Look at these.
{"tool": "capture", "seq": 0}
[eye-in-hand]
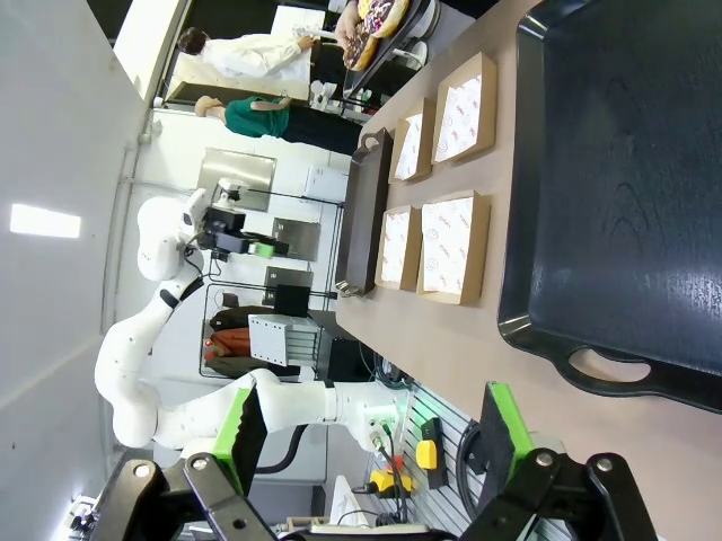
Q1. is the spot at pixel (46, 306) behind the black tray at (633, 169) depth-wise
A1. yes

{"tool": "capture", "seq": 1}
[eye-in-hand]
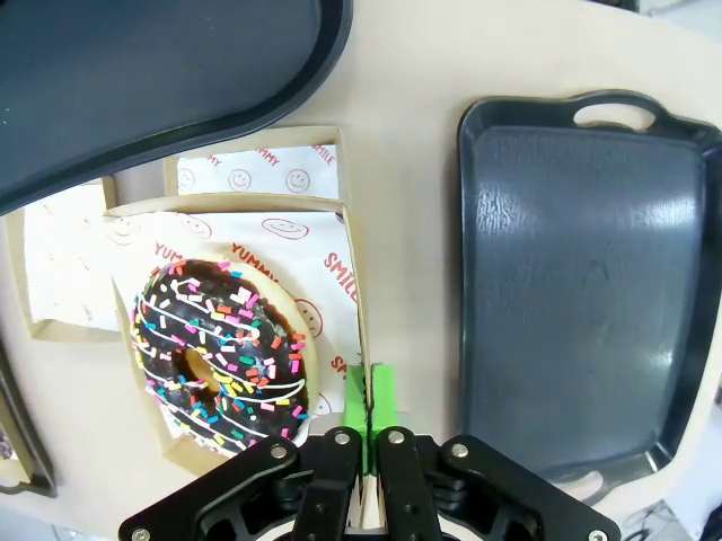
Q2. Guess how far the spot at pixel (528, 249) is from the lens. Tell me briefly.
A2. 0.31 m.

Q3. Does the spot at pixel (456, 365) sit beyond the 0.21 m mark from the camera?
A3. yes

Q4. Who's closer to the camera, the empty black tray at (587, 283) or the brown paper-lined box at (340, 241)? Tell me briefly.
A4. Should be the brown paper-lined box.

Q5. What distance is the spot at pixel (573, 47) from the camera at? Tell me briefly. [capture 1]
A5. Depth: 0.27 m.

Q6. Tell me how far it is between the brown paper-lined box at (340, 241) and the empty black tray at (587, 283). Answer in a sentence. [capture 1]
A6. The distance is about 0.27 m.

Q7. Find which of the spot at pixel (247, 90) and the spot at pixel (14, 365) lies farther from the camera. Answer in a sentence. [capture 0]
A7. The spot at pixel (247, 90), it's more distant.

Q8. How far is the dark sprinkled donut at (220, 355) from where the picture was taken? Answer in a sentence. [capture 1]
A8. That's 0.15 m.

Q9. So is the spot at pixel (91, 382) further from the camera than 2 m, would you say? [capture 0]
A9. yes

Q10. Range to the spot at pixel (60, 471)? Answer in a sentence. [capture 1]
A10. I'd say 0.39 m.

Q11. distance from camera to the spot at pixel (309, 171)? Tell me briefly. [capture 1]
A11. 0.29 m.

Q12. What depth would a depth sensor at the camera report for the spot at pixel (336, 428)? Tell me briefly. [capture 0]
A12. 4.25 m, roughly.

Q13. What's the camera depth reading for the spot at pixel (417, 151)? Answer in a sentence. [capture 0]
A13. The spot at pixel (417, 151) sits about 0.67 m away.

